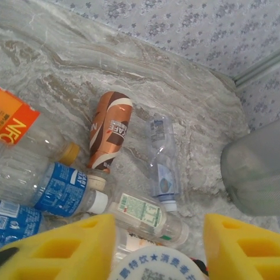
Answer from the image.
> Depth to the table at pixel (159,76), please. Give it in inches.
22.5 in
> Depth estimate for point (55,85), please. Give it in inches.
15.8 in
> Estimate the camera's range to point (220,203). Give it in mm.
533 mm
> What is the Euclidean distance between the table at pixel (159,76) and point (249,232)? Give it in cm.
53.6 cm
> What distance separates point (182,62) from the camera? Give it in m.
0.653 m
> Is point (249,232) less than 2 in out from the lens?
No
